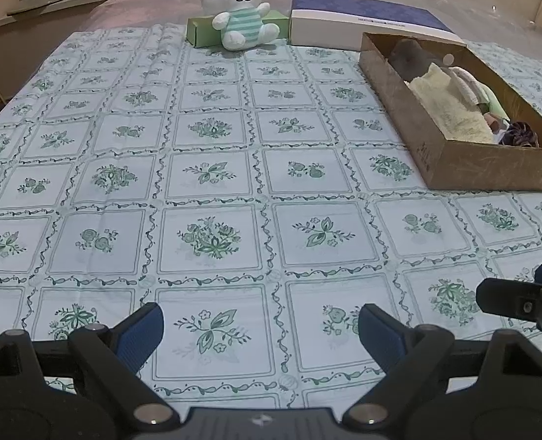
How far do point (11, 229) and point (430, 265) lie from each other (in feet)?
1.31

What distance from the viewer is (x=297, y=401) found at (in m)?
0.22

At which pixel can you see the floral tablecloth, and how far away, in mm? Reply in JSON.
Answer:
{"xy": [203, 183], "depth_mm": 359}

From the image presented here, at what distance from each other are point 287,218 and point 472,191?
22.4 centimetres

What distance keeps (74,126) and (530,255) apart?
56.1 centimetres

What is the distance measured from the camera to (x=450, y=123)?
0.39 metres

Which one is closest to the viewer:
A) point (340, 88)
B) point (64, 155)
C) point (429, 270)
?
point (429, 270)

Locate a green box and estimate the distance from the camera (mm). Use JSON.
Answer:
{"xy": [203, 29], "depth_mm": 606}

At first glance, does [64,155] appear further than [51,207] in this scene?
Yes

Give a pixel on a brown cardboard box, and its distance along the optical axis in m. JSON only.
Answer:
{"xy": [493, 171], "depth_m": 0.359}

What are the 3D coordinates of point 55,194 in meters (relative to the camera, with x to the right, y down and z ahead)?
(-0.225, -0.027, 0.337)

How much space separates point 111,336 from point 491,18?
1.60 metres

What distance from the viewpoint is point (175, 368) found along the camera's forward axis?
0.23 m

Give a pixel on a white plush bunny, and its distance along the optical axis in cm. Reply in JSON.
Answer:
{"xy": [239, 4], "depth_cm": 56.2}

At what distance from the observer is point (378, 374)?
237 millimetres

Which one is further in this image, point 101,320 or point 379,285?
point 379,285

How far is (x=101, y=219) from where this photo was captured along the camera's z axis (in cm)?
31.6

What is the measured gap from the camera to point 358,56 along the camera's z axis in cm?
62.5

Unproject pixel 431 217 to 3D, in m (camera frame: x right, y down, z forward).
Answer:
(0.160, -0.003, 0.343)

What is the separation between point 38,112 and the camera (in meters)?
0.44

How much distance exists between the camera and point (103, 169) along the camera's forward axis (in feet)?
1.19
